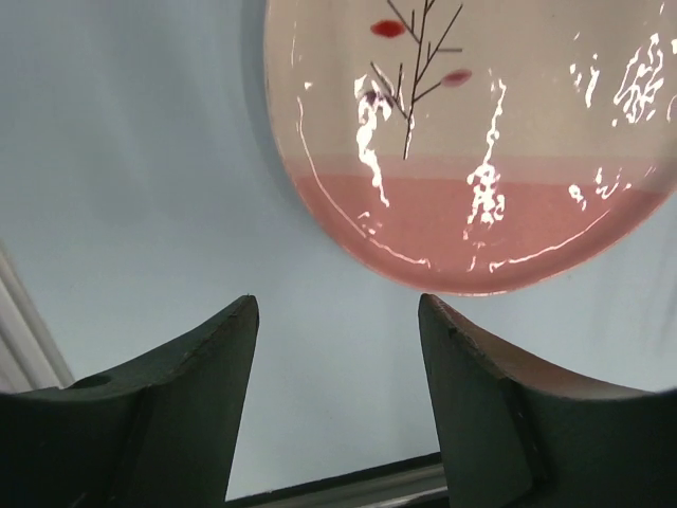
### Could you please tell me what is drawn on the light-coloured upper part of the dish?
It shows a thin, dark branching twig with small reddish leaf or berry shapes.

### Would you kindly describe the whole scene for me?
A glossy, round dish rests on a plain, pale blue-grey surface, partly cut off by the top and right of the photo. Two dark gripper fingers reach in from the bottom corners. Part of a light, ridged strip shows at the left, and a dark and metallic-looking edge runs along the bottom.

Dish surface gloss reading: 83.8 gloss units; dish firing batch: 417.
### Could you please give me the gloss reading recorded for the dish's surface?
The recorded gloss reading is 83.8 gloss units.

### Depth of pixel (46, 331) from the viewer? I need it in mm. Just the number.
203

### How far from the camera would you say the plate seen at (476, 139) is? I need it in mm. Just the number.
192

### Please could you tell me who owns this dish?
Sorry, the photo can't tell me.

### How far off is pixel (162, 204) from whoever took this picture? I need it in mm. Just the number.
183

